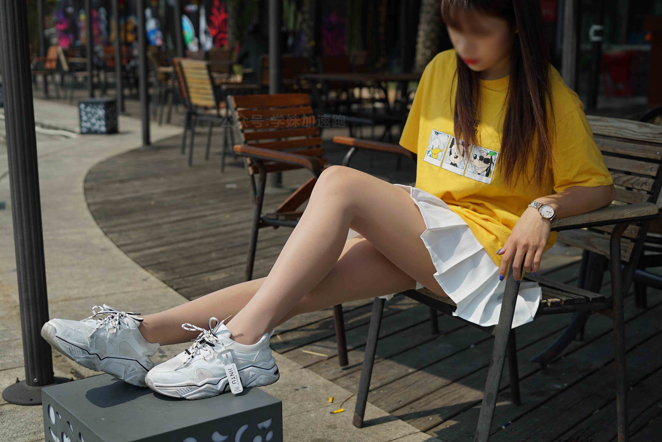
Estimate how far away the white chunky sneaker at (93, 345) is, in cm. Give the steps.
Opposite edges: (43, 325), (153, 365)
Actual span across the line of sight ≈ 23.7 cm
Span in the image = √((153 − 43)² + (365 − 325)²) = 117 px
Focal length ≈ 920 px
Distance from the camera = focal length × actual span ÷ span in the image = 920 × 23.7 ÷ 117 = 186.4 cm
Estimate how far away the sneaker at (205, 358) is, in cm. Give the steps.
Opposite edges: (145, 377), (274, 358)
Actual span across the line of sight ≈ 26.6 cm
Span in the image = √((274 − 145)² + (377 − 358)²) = 130 px
Distance from the camera = focal length × actual span ÷ span in the image = 920 × 26.6 ÷ 130 = 188.2 cm
